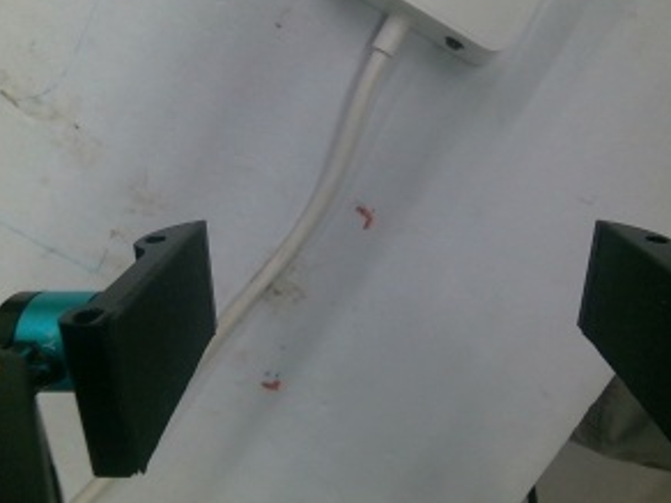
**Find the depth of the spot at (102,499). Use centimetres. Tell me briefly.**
The spot at (102,499) is at a depth of 27 centimetres.

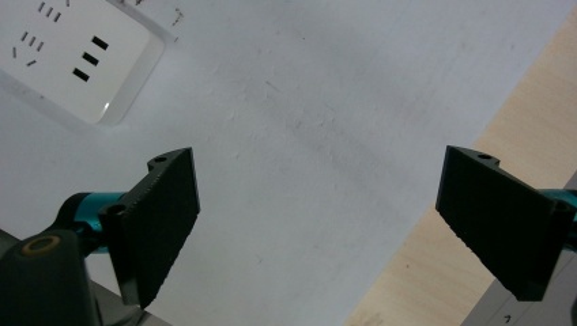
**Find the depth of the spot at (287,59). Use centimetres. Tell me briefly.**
The spot at (287,59) is at a depth of 26 centimetres.

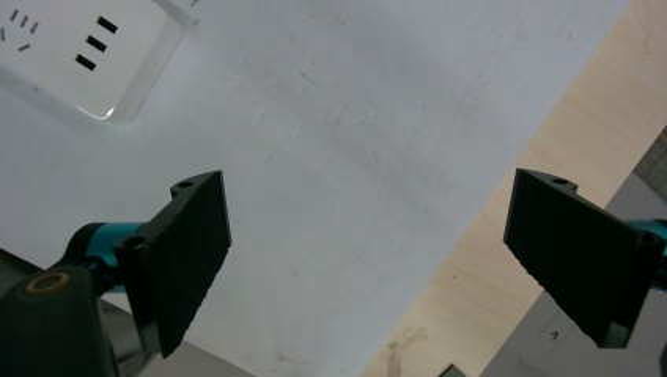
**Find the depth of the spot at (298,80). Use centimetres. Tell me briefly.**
The spot at (298,80) is at a depth of 26 centimetres.

